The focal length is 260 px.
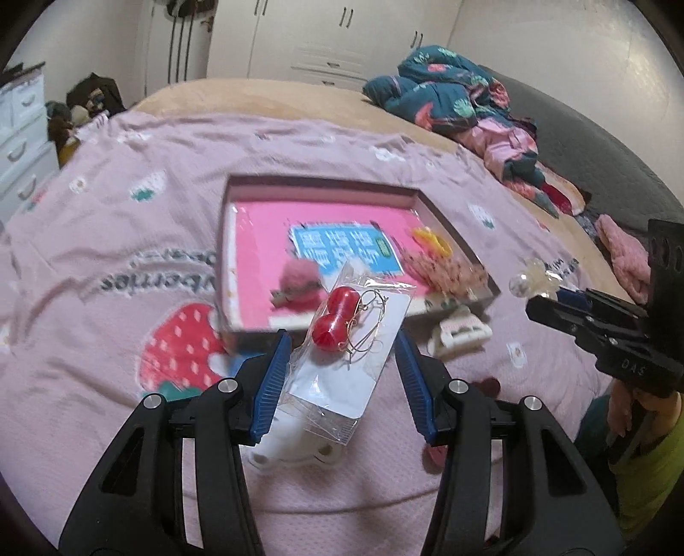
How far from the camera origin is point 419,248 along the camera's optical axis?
0.353 meters

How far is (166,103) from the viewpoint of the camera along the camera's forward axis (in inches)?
25.21

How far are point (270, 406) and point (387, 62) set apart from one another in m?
3.002

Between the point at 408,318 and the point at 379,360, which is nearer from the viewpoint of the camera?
the point at 379,360

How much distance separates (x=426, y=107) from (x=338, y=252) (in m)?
1.113

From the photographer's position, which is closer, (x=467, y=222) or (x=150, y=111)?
(x=467, y=222)

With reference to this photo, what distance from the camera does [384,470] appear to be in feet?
0.495

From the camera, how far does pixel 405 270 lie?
1.032 feet

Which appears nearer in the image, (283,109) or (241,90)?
(283,109)

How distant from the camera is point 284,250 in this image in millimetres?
282

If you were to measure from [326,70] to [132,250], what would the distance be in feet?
8.678

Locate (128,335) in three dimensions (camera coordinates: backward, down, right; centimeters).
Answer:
(-16.6, 5.3, -18.2)

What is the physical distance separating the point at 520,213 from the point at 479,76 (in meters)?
0.942

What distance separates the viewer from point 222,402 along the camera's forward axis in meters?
0.067

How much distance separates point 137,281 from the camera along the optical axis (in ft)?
0.661

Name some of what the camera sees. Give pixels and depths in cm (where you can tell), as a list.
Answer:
- tray (449, 226): 36.2 cm
- earring packet (346, 342): 11.6 cm
- blanket (107, 239)

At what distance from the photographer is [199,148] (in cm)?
39.1

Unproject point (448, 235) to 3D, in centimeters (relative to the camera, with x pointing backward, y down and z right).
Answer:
(-36.4, -5.6, 15.7)
